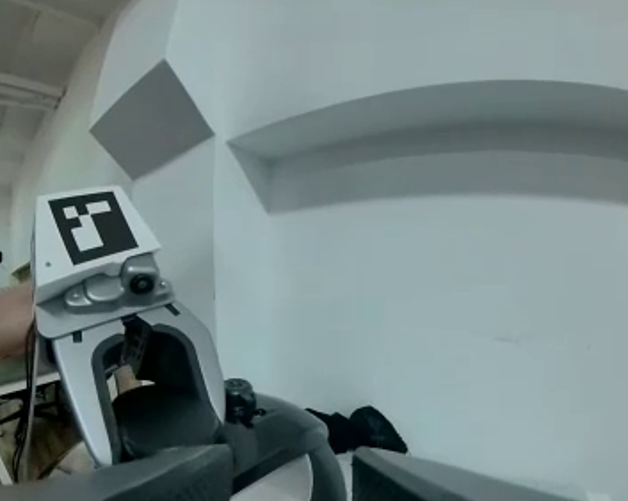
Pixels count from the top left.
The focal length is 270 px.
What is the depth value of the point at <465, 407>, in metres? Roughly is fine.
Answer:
0.47 metres.
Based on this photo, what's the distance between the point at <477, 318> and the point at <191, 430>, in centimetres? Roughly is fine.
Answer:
55 centimetres.
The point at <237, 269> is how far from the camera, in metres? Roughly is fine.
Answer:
0.62 metres.
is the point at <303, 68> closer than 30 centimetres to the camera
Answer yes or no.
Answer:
No.
